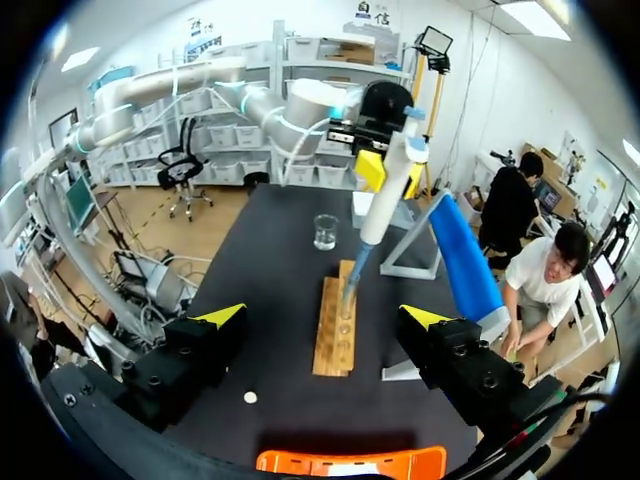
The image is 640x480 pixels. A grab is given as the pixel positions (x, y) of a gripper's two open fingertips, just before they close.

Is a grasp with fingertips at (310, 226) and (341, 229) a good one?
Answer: Yes

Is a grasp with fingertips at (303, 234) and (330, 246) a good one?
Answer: No

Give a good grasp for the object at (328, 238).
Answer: [[310, 229], [340, 231]]

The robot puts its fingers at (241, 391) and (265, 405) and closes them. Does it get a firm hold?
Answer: Yes

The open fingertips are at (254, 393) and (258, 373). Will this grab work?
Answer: No

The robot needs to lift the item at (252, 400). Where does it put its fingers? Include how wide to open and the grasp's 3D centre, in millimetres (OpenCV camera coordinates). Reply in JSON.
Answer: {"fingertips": [[250, 408], [255, 388]], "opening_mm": 44, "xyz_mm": [-133, 309, 289]}

